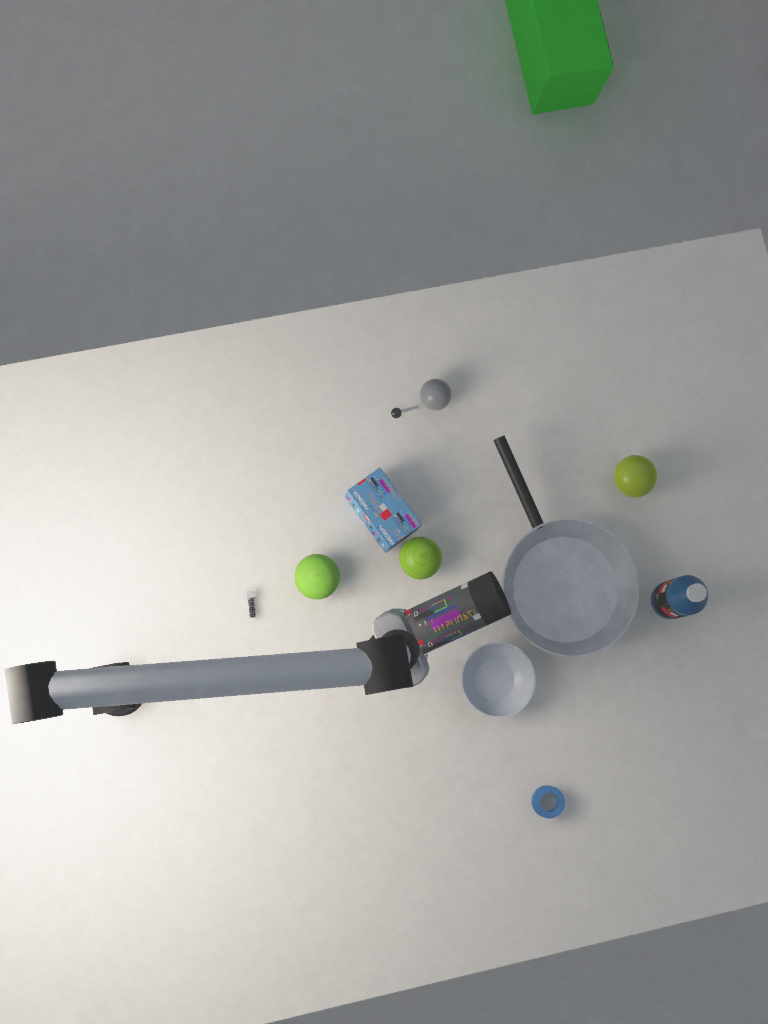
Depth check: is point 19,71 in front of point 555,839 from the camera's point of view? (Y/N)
N

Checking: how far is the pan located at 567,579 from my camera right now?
2.33 meters

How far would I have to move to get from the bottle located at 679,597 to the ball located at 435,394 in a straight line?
0.54 meters

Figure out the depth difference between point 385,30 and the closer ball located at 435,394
0.93 meters

